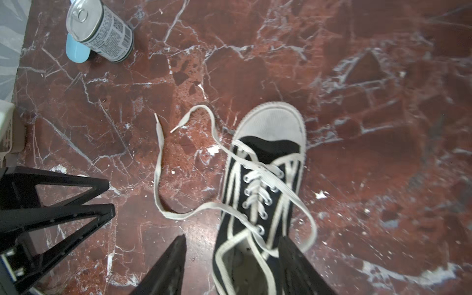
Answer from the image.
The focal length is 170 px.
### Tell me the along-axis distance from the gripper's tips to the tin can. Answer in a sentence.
That'd be 24.9cm.

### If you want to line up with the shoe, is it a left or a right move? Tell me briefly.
Right, I think.

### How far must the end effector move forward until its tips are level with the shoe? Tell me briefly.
11.6cm or so.

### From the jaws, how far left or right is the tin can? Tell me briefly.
Approximately 20.1cm to the left.

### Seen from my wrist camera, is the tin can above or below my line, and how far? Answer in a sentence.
Offset is 12.8cm up.

